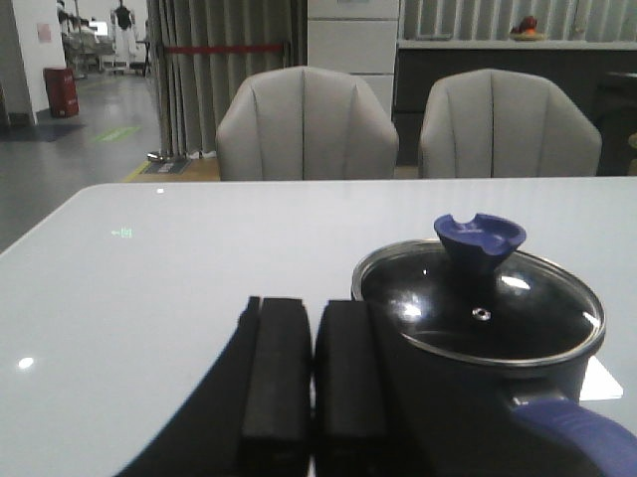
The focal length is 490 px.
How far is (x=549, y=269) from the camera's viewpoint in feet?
1.257

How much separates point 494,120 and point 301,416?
1.441 metres

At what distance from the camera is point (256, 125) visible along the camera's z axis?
1335 mm

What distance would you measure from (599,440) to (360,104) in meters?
1.187

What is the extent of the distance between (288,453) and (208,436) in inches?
0.51

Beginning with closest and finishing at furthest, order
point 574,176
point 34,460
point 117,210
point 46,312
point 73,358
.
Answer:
point 34,460, point 73,358, point 46,312, point 117,210, point 574,176

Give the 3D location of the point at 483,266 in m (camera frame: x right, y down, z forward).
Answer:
(0.109, 0.034, 0.326)

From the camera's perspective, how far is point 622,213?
0.771 m

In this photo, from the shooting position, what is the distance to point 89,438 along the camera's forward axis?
1.122ft

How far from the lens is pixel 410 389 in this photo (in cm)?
7.8

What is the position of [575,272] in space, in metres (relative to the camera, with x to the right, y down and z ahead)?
(0.305, 0.067, 0.585)

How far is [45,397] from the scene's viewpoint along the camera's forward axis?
379mm

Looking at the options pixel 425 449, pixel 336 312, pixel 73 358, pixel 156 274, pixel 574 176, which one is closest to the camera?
pixel 425 449

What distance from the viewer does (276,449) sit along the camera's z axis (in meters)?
0.073

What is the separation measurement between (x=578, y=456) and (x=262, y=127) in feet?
4.349

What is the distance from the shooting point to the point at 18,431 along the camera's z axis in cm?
34.6

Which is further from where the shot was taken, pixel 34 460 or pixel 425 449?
pixel 34 460

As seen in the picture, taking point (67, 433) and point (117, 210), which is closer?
point (67, 433)

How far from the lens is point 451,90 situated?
135.8 cm

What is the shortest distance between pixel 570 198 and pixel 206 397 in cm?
88.1

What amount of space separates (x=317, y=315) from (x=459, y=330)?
0.680ft

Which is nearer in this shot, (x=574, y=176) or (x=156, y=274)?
(x=156, y=274)

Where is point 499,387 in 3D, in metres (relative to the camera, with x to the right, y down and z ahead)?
(0.102, 0.097, 0.280)
